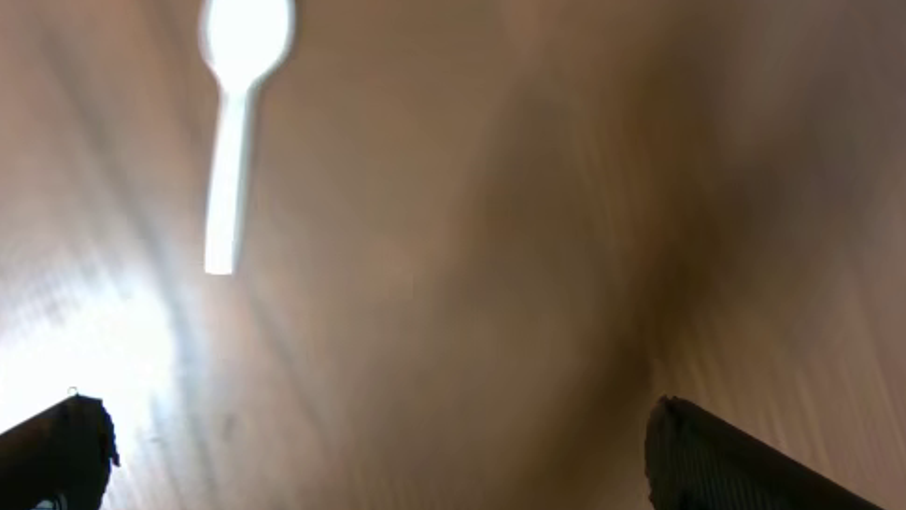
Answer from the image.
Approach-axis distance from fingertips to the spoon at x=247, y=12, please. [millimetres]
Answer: Approximately 284 mm.
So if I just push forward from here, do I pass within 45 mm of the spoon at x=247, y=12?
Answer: nope
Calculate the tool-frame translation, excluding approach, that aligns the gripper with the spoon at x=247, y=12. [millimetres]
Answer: Left by 69 mm and up by 26 mm.
